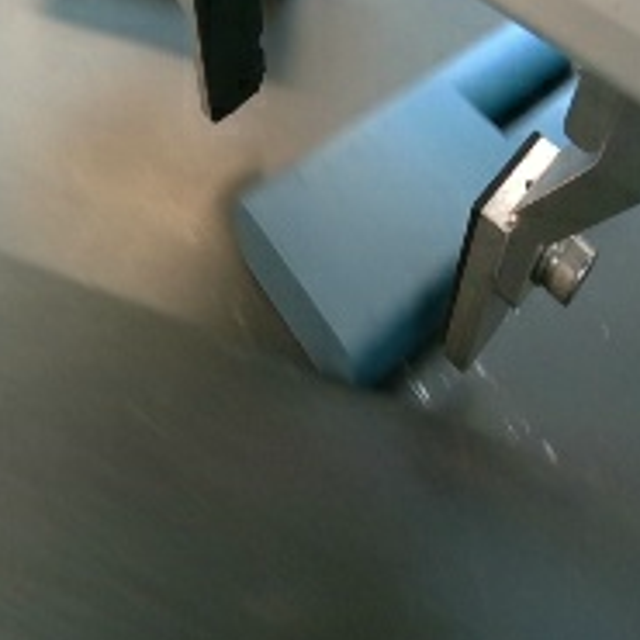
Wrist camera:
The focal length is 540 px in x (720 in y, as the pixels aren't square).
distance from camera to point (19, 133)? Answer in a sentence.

The distance from the camera to point (19, 133) is 0.181 m.

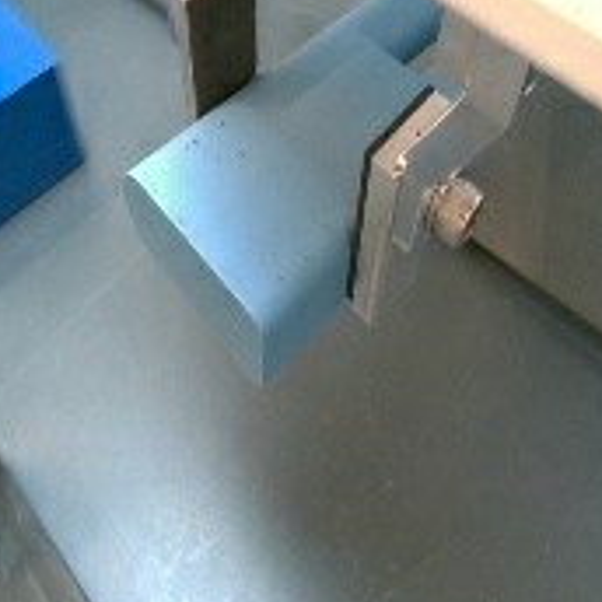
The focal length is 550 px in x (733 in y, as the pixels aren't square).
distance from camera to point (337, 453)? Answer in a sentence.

The distance from the camera to point (337, 453) is 0.226 m.

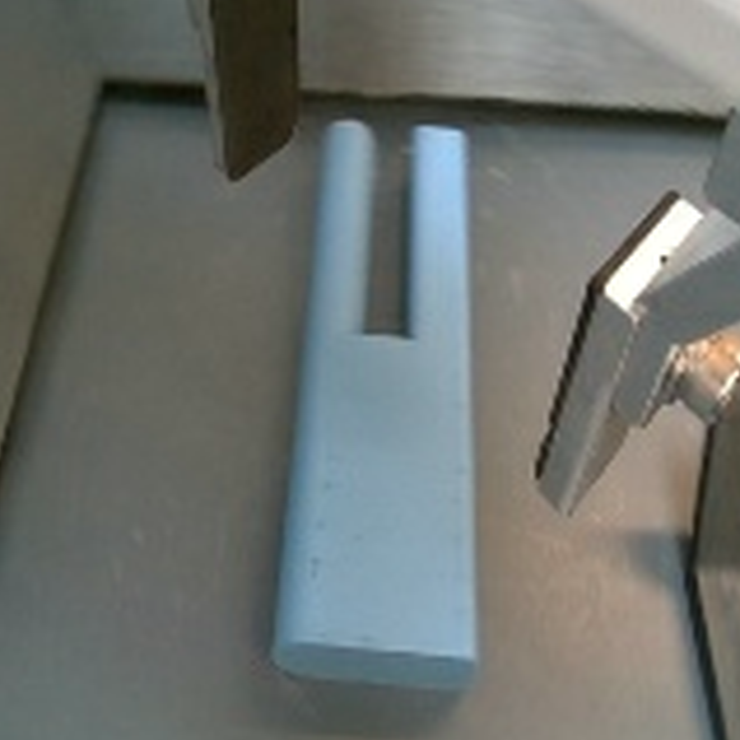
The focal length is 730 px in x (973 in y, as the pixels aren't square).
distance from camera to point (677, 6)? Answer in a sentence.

The distance from the camera to point (677, 6) is 0.066 m.

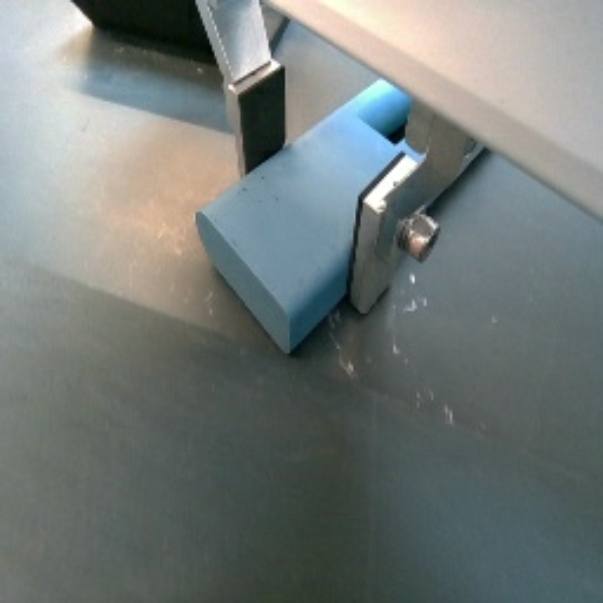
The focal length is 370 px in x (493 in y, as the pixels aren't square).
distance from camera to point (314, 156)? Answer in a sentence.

The distance from the camera to point (314, 156) is 0.152 m.

